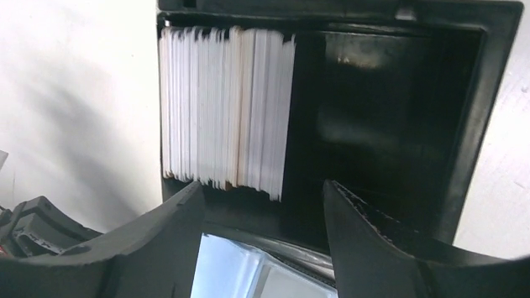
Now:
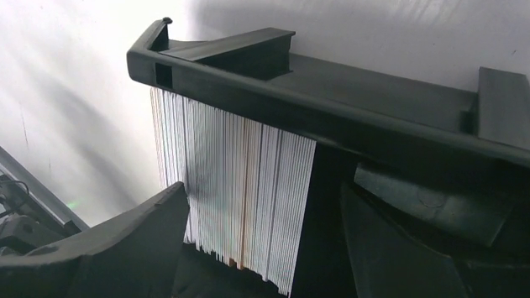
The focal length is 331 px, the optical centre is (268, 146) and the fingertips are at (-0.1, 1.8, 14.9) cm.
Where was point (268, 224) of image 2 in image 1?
[260, 132]
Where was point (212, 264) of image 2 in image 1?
[209, 192]
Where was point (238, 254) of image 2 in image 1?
[234, 174]
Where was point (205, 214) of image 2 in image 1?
[204, 147]
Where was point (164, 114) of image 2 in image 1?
[172, 60]
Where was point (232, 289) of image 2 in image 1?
[228, 212]
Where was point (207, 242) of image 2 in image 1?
[204, 172]
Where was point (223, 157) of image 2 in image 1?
[222, 85]
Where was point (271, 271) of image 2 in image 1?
[263, 179]
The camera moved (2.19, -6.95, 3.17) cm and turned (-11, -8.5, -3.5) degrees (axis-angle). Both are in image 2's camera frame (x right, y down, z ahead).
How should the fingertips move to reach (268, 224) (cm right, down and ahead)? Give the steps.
Same point in image 1: (260, 132)
Lens distortion: small
With the camera's turn undone = (260, 132) rotated by (11, 8.5, 3.5) degrees = (313, 68)
Parallax in y = 68 - 224 = -156 px
Pixels from centre = 68 - 146 = -78 px
Depth = (focal length * move down - pixels from centre * move ahead) / parallax = (331 * (-6.95) - (-78) * 3.17) / (-156) = (-2300.45 - (-247.26)) / (-156) = -2053.19 / (-156) = 13.2 cm
Right of the camera = (x - centre x) * depth / focal length = (268 - 268) * 13.2 / 331 = 0.0 cm
Down from the camera = (y - centre y) * depth / focal length = (224 - 146) * 13.2 / 331 = 3.1 cm
From the fingertips = (right, down, depth) - fingertips = (0.0, 3.1, 13.2) - (-0.1, 1.8, 14.9) = (0.1, 1.3, -1.7) cm
Would closing now pinch that exact spot? yes
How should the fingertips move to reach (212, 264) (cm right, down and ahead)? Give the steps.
Same point in image 1: (209, 192)
Lens distortion: small
With the camera's turn undone = (209, 192) rotated by (11, 8.5, 3.5) degrees = (258, 126)
Parallax in y = 126 - 264 = -138 px
Pixels from centre = 126 - 146 = -20 px
Depth = (focal length * move down - pixels from centre * move ahead) / parallax = (331 * (-6.95) - (-20) * 3.17) / (-138) = (-2300.45 - (-63.4)) / (-138) = -2237.05 / (-138) = 16.2 cm
Right of the camera = (x - centre x) * depth / focal length = (212 - 268) * 16.2 / 331 = -2.7 cm
Down from the camera = (y - centre y) * depth / focal length = (264 - 146) * 16.2 / 331 = 5.8 cm
From the fingertips = (right, down, depth) - fingertips = (-2.7, 5.8, 16.2) - (-0.1, 1.8, 14.9) = (-2.6, 4.0, 1.3) cm
Would closing now pinch that exact spot? no
